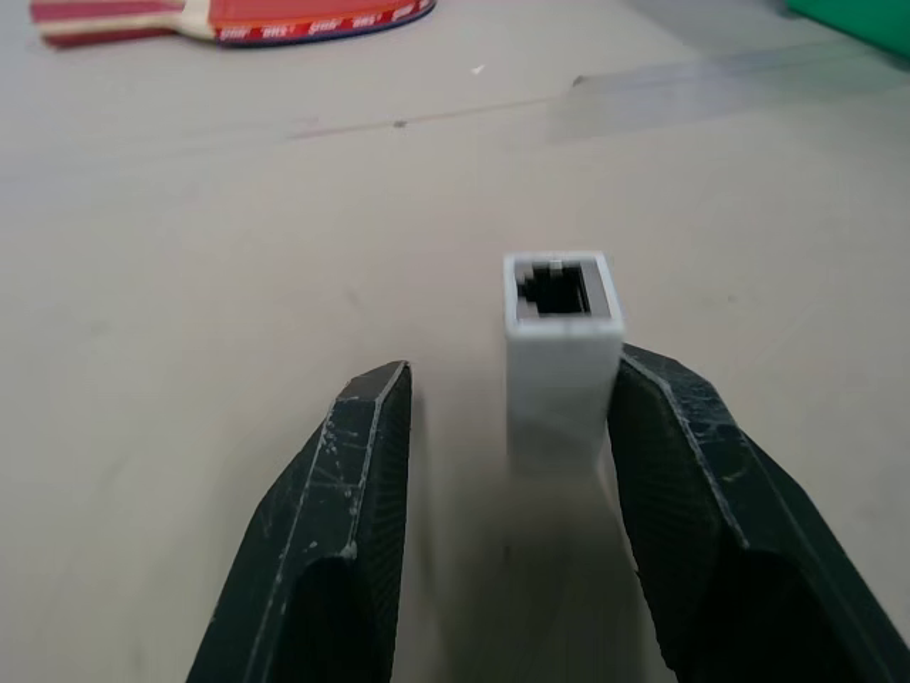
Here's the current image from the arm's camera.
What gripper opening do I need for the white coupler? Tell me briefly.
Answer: Roughly 0.017 metres.
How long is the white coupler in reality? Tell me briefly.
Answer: Around 0.038 metres long.
